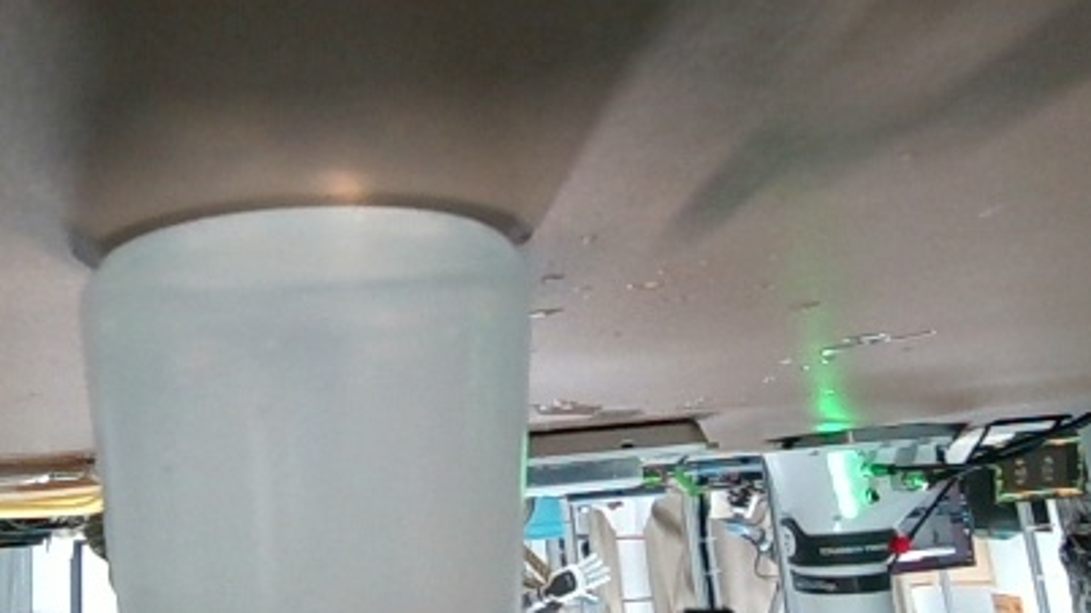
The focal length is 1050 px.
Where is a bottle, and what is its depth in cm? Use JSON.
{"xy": [310, 481], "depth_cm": 13.7}
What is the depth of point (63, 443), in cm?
46.7
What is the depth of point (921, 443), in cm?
124.4
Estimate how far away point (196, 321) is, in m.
0.14
